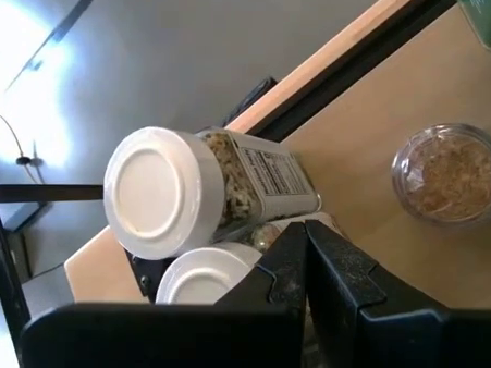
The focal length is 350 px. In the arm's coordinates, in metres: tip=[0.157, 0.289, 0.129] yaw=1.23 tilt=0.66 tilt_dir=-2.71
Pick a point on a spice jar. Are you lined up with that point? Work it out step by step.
Spice jar: at (451, 168)
Going straight down, the gripper lands at: (367, 226)
Offset right in the picture ≈ 0.042 m
Offset up in the picture ≈ 0.022 m
Picture right, in the arm's axes = (cos(yaw), sin(yaw)) = (cos(1.23), sin(1.23)) = (0.334, 0.942)
Picture up, in the arm's axes = (-sin(yaw), cos(yaw)) = (-0.942, 0.334)
Move = offset right × picture right + offset up × picture up = 0.042 × (0.334, 0.942) + 0.022 × (-0.942, 0.334) = (-0.007, 0.047) m
New position = tip + move = (0.157, 0.289) + (-0.007, 0.047) = (0.150, 0.336) m
Length of the move = √((-0.007)² + 0.047²) = 0.048 m
Lined up (within 0.02 m)? 0.048 ≥ 0.02, so no
